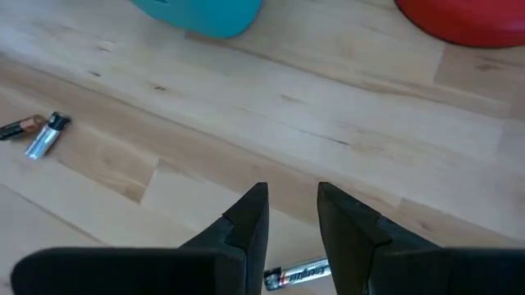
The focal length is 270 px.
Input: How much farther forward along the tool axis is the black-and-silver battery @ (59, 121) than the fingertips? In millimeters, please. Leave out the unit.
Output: 150
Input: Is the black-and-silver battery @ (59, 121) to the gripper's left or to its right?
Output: left
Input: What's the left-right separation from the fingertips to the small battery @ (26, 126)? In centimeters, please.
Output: 24.3 left
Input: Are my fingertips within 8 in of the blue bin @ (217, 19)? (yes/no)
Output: yes
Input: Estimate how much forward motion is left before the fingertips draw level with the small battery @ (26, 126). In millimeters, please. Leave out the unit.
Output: 153
